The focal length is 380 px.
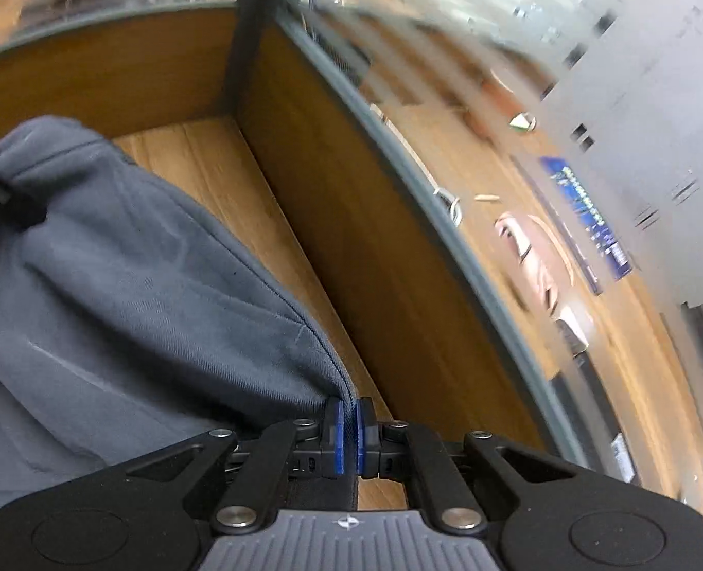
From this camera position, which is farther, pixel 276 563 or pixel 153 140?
pixel 153 140

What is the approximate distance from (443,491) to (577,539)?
0.026 metres

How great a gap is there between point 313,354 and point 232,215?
0.601 ft

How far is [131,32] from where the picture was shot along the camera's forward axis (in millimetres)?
197

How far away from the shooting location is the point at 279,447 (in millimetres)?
78

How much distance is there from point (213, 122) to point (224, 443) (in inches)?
12.83

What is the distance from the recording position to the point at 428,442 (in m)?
0.083

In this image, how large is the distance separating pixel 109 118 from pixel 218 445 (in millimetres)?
301

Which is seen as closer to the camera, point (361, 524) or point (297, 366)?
point (361, 524)

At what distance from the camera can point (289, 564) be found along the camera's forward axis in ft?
0.136

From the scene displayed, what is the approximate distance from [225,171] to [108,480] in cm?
28.9

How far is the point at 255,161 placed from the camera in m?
0.316

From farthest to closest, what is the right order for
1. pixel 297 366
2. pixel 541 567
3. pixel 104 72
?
pixel 104 72 → pixel 297 366 → pixel 541 567

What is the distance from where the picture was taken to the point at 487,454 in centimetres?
7.1

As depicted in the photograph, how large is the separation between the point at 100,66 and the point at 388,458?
0.311 meters

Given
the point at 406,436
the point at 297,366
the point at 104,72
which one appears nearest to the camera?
the point at 406,436

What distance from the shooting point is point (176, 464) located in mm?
69

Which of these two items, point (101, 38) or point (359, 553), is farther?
point (101, 38)

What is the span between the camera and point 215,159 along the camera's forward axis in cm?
30.4

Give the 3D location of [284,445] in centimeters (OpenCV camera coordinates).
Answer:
(-1.5, 3.6, 7.9)

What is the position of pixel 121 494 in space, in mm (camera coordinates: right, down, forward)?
(-41, 37, 51)

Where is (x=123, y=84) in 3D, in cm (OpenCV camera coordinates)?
(-18.1, -16.5, 23.1)

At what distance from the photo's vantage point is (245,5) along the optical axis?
23.2cm
